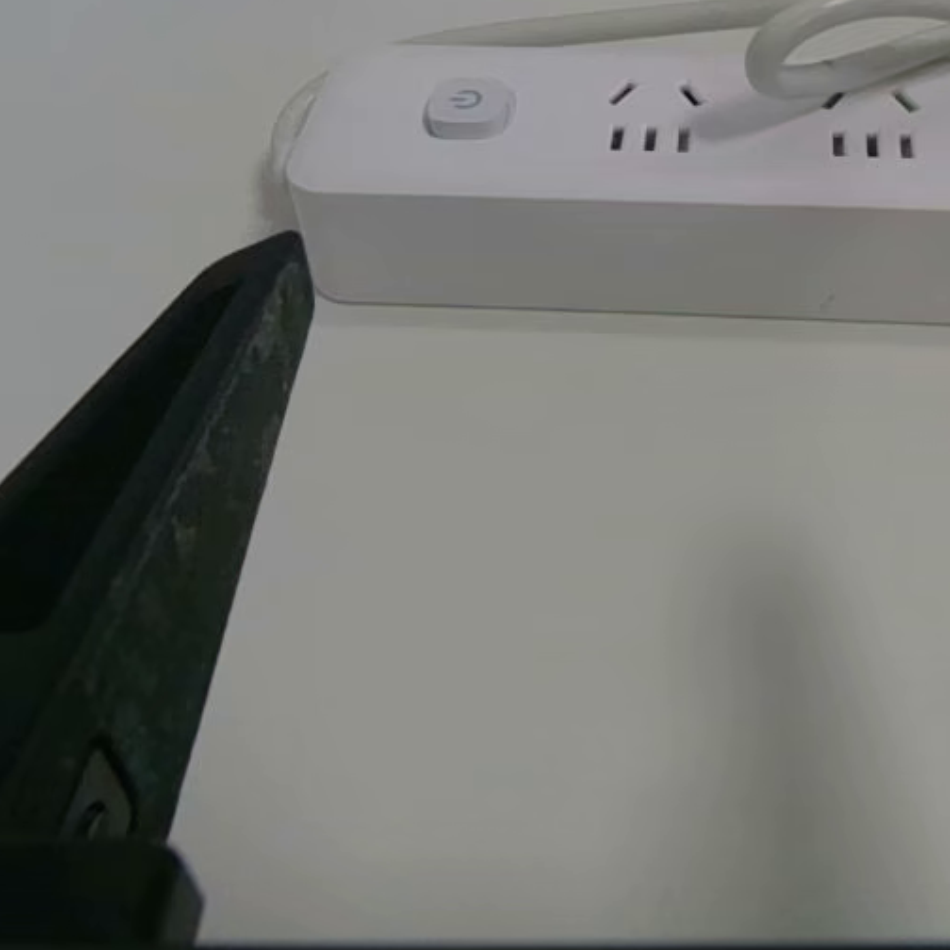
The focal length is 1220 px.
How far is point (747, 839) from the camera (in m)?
0.172
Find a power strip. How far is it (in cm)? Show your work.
Position in the image: (624, 187)
Opposite edges: (924, 321), (932, 71)
Size in pixels = sqrt((932 - 924)^2 + (321 - 71)^2) = 250 px
True size: about 5.0 cm
Depth = focal length * true size / size in pixels = 1220 * 5.0 / 250 = 24.4 cm
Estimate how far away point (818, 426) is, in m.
0.223
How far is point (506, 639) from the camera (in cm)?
19.5
